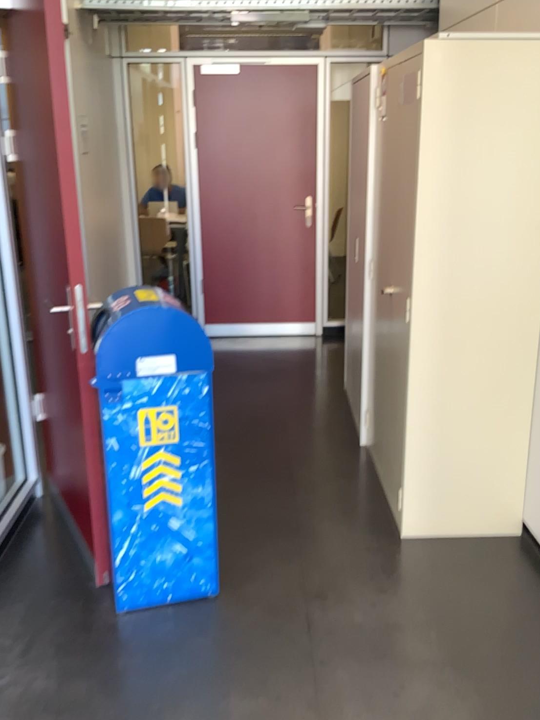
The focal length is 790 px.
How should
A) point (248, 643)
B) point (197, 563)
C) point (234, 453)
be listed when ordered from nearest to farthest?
point (248, 643) < point (197, 563) < point (234, 453)

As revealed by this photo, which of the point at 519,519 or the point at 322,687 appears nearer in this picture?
the point at 322,687

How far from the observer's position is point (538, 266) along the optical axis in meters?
2.92

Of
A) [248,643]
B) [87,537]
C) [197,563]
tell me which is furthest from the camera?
[87,537]

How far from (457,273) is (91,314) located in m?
1.34

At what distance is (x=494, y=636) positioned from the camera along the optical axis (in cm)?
259

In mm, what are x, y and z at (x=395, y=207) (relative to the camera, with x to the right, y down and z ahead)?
(459, -556, 2886)

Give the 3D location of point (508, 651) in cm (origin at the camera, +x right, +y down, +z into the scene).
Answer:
(78, 95, 251)

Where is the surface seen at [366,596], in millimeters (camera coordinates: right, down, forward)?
(349, 860, 2828)

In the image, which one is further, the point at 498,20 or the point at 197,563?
the point at 498,20

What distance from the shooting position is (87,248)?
2.80 m

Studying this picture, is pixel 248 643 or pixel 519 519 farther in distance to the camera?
pixel 519 519

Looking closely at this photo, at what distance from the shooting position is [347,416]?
468cm

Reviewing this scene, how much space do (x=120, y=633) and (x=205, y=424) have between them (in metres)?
0.76

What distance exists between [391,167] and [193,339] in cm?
97

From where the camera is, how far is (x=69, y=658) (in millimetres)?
2507

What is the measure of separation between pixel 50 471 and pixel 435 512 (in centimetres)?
158

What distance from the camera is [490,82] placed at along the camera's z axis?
2742 millimetres

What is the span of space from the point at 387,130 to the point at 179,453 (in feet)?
4.45

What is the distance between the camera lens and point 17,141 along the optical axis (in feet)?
10.6

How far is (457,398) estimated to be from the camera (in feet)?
10.0

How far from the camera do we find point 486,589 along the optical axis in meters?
2.86

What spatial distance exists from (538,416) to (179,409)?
1394 millimetres
